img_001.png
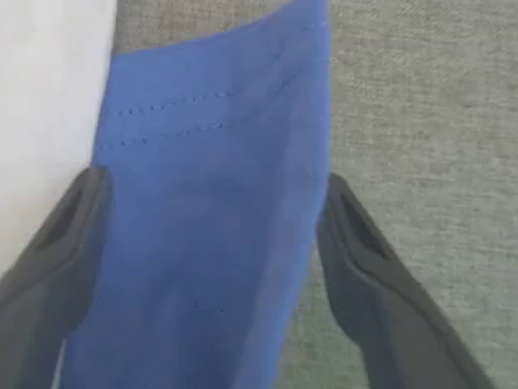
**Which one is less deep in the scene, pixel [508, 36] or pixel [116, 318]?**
pixel [116, 318]

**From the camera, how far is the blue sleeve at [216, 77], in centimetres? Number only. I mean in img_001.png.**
10.6

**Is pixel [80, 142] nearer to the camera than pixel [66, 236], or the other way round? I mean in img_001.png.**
pixel [66, 236]

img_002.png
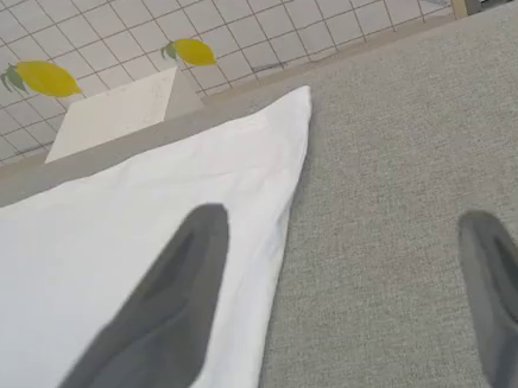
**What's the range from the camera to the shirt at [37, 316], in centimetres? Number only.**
35.8

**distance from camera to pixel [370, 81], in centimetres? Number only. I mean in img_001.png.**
11.8

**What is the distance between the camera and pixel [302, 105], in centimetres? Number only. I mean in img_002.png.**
37.4

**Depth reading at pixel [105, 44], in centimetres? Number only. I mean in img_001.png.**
10.7

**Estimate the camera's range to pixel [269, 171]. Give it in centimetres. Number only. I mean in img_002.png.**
34.7

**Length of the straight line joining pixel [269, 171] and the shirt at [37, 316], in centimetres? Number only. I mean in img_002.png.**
15.9

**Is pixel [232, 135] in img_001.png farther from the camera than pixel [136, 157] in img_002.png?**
no

